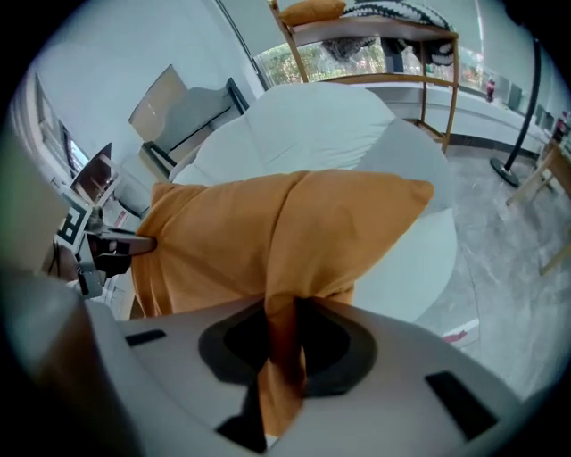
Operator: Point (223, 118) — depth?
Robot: about 25.6 inches
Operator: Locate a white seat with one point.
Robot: (339, 124)
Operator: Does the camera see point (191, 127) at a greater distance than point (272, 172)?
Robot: yes
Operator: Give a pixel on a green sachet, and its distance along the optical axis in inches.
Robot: can't see any green sachet
